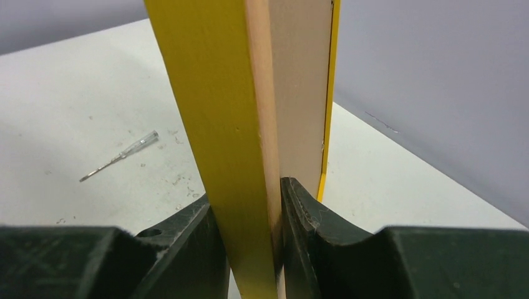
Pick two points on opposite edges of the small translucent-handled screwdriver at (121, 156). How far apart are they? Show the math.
Physical size ≈ 13.8 cm
Edge pixels: (82, 181), (158, 133)
Apparent size = √((158 − 82)² + (181 − 133)²) = 90 px
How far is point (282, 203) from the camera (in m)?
0.110
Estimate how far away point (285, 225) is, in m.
0.105
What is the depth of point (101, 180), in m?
0.400
